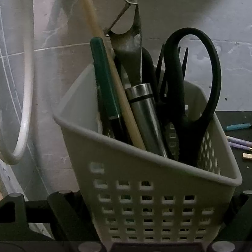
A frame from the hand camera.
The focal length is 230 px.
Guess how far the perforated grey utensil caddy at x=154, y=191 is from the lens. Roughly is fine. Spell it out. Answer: four inches
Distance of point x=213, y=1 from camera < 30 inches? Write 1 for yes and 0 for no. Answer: 1
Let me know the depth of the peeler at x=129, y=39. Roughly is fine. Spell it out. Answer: six inches
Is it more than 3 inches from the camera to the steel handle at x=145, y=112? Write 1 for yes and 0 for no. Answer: 1
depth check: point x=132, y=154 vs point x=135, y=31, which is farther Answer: point x=135, y=31
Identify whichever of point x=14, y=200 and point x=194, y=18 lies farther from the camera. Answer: point x=194, y=18
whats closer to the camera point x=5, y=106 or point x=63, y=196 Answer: point x=63, y=196
